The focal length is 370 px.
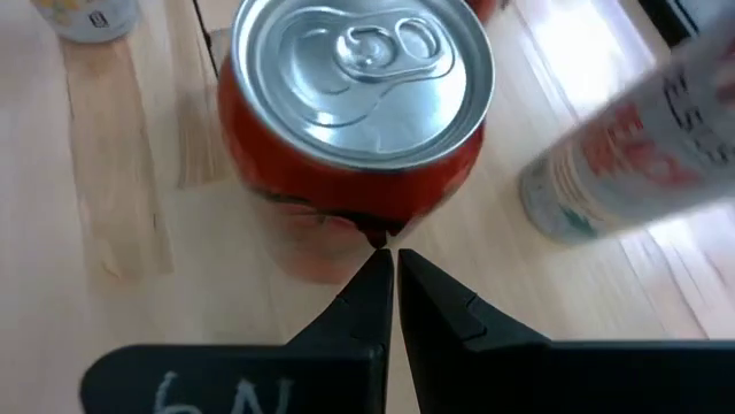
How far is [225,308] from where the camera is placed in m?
0.210

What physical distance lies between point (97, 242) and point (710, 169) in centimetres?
28.3

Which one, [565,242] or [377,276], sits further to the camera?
[565,242]

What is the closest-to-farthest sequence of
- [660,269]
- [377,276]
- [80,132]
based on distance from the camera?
[377,276] → [80,132] → [660,269]

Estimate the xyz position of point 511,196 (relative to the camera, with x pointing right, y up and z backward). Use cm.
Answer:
(8.3, 0.5, -21.3)

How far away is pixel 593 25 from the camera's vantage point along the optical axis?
335 millimetres

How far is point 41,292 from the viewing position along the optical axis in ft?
0.647

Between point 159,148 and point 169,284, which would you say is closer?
point 169,284

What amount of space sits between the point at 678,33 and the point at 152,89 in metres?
0.441

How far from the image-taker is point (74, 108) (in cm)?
23.4

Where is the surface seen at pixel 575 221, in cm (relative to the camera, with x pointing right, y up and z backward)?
(10.3, -0.9, -18.2)

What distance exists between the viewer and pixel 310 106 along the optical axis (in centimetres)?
8.6

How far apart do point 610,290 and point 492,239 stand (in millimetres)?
73

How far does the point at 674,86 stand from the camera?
0.404ft

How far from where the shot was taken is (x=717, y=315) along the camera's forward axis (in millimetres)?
258

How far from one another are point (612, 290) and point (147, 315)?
256 mm

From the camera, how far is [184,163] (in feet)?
0.767

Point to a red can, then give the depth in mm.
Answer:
[357,127], 86 mm
